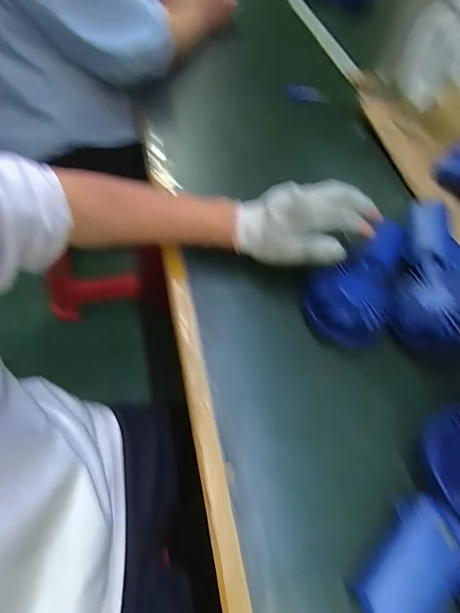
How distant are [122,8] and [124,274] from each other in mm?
663

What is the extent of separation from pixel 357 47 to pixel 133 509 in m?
1.288

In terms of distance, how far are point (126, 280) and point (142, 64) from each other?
0.606m

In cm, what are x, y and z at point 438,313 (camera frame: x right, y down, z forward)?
(20.1, 0.5, 35.0)

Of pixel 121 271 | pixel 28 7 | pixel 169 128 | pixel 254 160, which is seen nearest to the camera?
pixel 28 7

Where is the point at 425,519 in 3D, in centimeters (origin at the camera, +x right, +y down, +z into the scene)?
(15.0, 16.3, 28.7)

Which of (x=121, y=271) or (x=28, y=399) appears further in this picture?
(x=121, y=271)

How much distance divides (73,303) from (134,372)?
0.326 metres

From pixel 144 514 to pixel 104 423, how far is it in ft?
0.489

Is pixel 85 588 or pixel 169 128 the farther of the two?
pixel 169 128

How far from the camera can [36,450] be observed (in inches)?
13.29

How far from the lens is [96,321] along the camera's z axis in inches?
39.62

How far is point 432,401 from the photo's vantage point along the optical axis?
348mm

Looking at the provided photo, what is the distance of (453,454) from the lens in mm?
298

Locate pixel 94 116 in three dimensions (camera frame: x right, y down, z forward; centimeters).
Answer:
(-26.3, -37.0, 68.1)

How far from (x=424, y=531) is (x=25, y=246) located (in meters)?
0.395

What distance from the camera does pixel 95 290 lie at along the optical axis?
1080 mm

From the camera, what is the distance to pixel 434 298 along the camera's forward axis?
0.353 metres

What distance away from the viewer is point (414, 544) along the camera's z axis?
0.277 meters

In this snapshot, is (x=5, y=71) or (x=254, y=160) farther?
(x=254, y=160)

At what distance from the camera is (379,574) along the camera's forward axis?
26.6 cm

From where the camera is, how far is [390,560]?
10.67 inches

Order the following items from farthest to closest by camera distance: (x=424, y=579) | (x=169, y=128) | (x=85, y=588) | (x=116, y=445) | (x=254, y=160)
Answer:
(x=254, y=160), (x=169, y=128), (x=116, y=445), (x=85, y=588), (x=424, y=579)
